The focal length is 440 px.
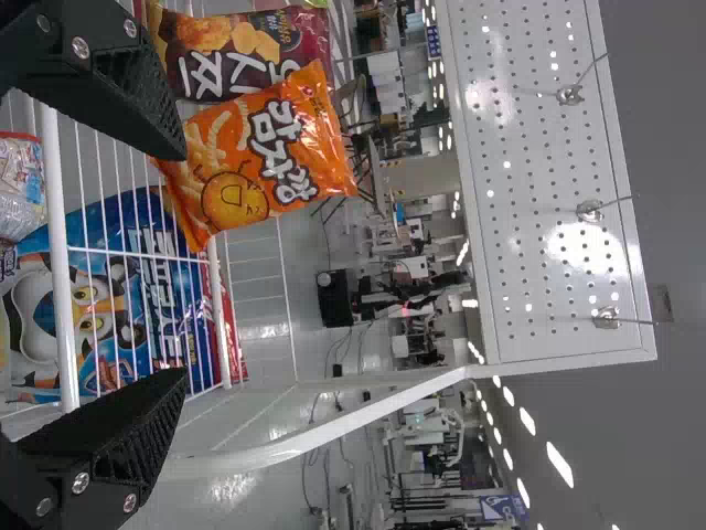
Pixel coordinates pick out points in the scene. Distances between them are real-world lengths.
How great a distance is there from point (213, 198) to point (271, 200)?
6.7 centimetres

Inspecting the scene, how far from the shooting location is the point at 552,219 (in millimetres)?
514

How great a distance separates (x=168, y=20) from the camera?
48.9cm

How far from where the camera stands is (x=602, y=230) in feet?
1.651

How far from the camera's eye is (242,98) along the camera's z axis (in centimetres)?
49.4

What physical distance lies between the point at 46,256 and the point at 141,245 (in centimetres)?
11.4

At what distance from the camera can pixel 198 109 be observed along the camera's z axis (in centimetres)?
51.3

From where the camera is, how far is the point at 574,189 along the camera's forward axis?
0.512 meters

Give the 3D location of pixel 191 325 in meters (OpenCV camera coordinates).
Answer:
(-0.213, 0.080, 0.555)

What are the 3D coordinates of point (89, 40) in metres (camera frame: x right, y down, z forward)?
(-0.058, -0.048, 0.093)

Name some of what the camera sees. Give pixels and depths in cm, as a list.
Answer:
- orange bag [266, 155]: 50.4 cm

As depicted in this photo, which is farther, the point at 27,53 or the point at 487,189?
the point at 487,189

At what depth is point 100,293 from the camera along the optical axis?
51.6 centimetres

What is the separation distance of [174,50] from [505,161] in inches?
16.05

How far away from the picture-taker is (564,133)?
0.520 metres

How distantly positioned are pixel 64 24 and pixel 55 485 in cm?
9.4

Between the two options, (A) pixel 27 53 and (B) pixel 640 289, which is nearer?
(A) pixel 27 53
